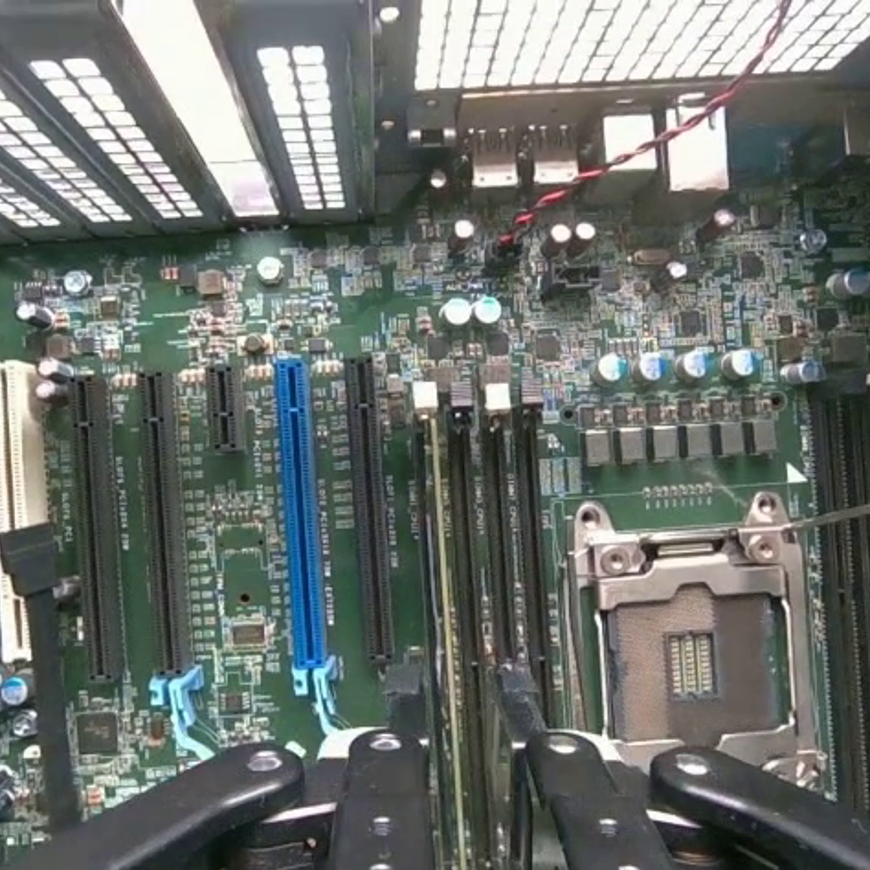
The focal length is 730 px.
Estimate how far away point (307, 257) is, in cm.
22.2
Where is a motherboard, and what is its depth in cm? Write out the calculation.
Position in the image: (323, 459)
Endpoints: (411, 211), (465, 840)
Size in pixels = √((465 − 411)² + (840 − 211)²) = 631 px
Real size ≈ 19.2 cm
Distance = focal length × real size ÷ size in pixels = 730 × 19.2 ÷ 631 = 22.2 cm
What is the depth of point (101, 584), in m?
0.209
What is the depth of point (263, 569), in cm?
22.0
